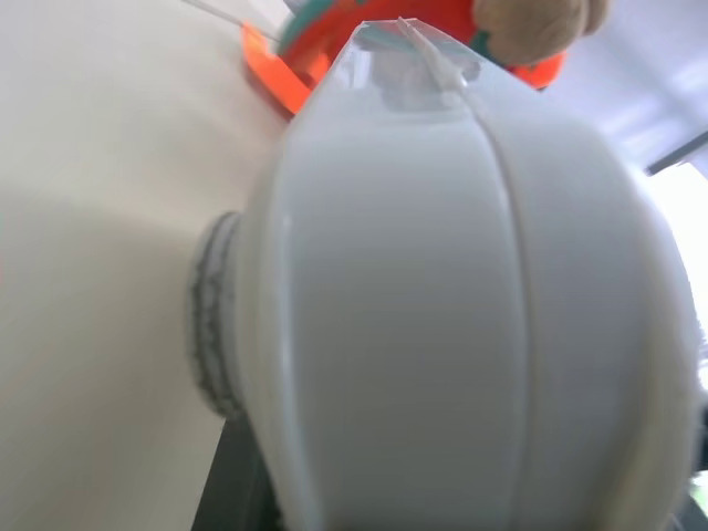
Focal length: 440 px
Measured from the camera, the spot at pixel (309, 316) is 49 millimetres away.
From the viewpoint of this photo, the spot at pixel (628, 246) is 50 millimetres away.
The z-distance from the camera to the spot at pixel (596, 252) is 50 millimetres.
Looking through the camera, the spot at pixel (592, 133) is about 59 millimetres away.
